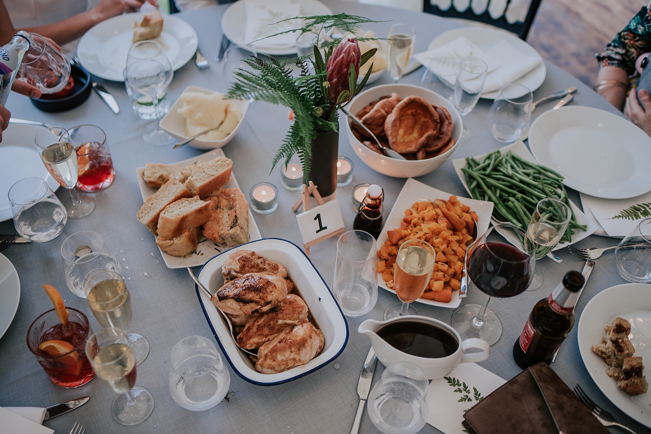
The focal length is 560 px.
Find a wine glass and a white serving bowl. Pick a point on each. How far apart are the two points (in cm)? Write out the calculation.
Wine glass: pixel (494, 280), depth ≈ 87.7 cm
White serving bowl: pixel (308, 292), depth ≈ 94.9 cm
Difference across the image ≈ 29.4 cm
Depth difference = 94.9 - 87.7 = 7.2 cm
Distance = sqrt(difference across the image^2 + depth difference^2) = sqrt(29.4^2 + 7.2^2) = 30.3 cm
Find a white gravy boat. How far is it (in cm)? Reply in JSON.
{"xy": [420, 362], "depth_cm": 81.9}
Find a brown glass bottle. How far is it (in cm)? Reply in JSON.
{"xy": [549, 323], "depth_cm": 82.8}
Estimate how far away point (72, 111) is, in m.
1.326
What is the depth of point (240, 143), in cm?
128.0
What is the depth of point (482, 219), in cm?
110.1
